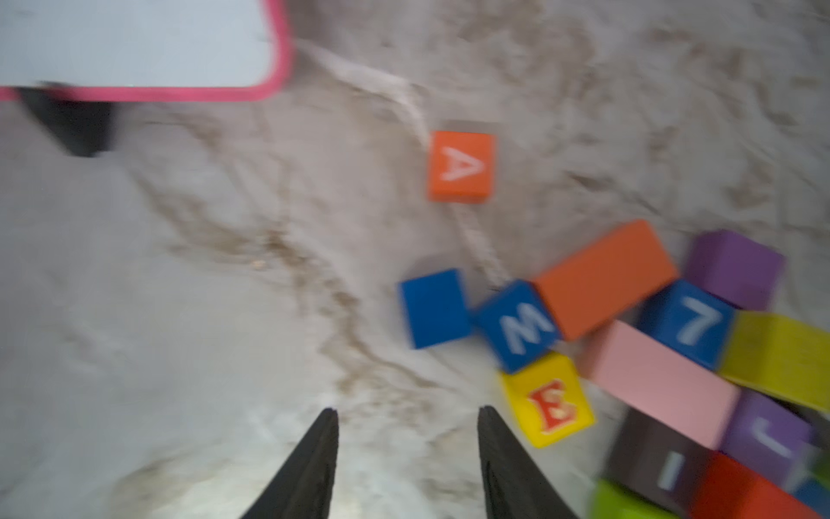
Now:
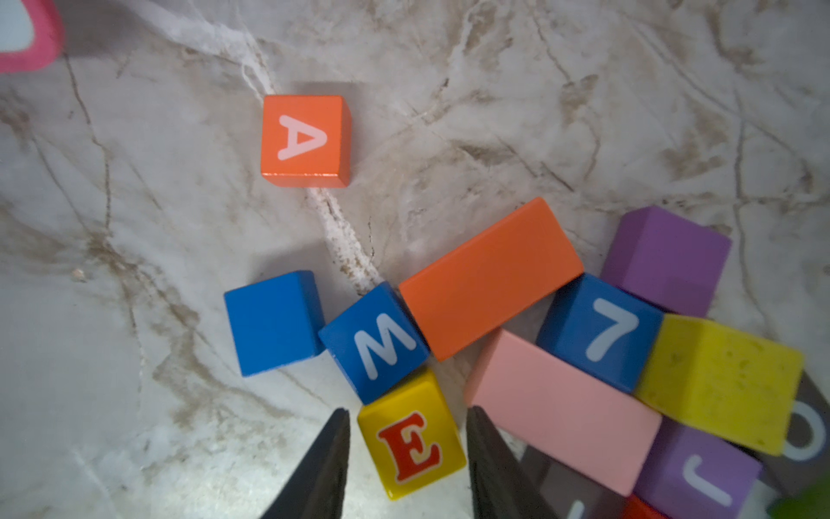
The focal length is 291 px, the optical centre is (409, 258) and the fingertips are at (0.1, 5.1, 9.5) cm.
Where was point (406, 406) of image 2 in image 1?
[547, 374]
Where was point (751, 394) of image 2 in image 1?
[810, 367]
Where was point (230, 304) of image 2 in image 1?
[406, 291]
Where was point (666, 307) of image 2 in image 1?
[738, 305]
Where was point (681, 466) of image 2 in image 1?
[752, 426]
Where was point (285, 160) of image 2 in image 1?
[447, 181]
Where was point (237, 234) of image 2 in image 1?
[392, 237]
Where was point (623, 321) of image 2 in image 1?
[706, 314]
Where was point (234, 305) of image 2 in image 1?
[409, 292]
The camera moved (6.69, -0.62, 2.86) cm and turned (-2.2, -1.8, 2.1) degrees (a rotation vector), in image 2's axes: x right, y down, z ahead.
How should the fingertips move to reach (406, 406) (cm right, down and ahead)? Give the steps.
In image 1: (547, 374)
Lens distortion: small
With the camera's turn undone = (547, 374) rotated by (2.2, 1.8, -2.1) degrees = (560, 358)
Shift in x = 560 - 406 = 154 px
Pixels from centre = 560 - 409 = 151 px
Depth = (focal length * move right - pixels from centre * move ahead) / shift = (291 * 6.69 - 151 * 2.86) / 154 = (1946.79 - 431.86) / 154 = 1514.93 / 154 = 9.8 cm
Right of the camera ~ -0.1 cm
Down from the camera ~ 4.7 cm
From the fingertips = (right, down, depth) - fingertips = (-0.1, 4.7, 9.8) - (0.1, 5.1, 9.5) = (-0.2, -0.4, 0.3) cm
Would the fingertips close on that exact spot? yes
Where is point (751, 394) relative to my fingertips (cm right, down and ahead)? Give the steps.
In image 1: (810, 367)
Lens distortion: small
With the camera's turn undone = (810, 367) rotated by (2.2, 1.8, -2.1) degrees = (836, 344)
Shift in x = 836 - 751 = 85 px
Pixels from centre = 836 - 409 = 427 px
Depth = (focal length * move right - pixels from centre * move ahead) / shift = (291 * 6.69 - 427 * 2.86) / 85 = (1946.79 - 1221.22) / 85 = 725.57 / 85 = 8.5 cm
Right of the camera ~ 10.0 cm
Down from the camera ~ 3.8 cm
From the fingertips = (right, down, depth) - fingertips = (10.0, 3.8, 8.5) - (0.1, 5.1, 9.5) = (9.9, -1.3, -1.0) cm
Would the fingertips close on that exact spot? no
